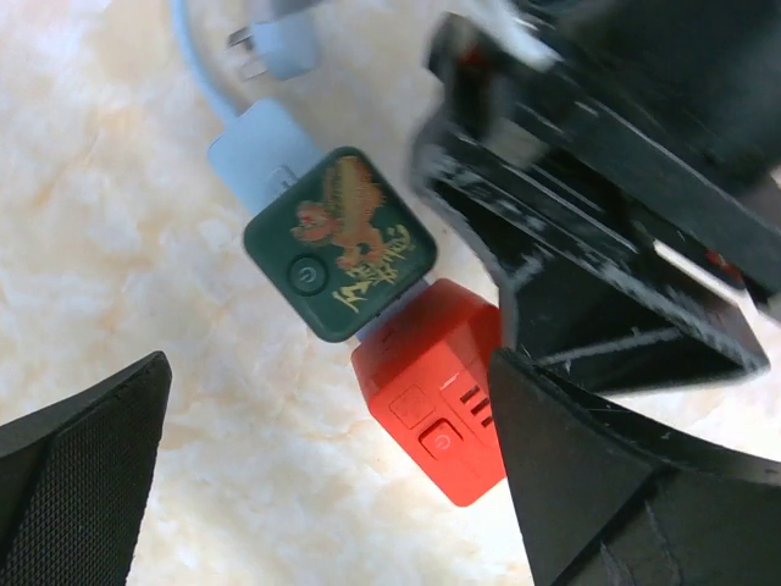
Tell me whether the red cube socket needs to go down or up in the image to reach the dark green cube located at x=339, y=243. up
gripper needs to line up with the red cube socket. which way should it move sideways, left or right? right
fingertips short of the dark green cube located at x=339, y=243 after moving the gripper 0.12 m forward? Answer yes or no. No.
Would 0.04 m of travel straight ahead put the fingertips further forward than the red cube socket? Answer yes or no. Yes.
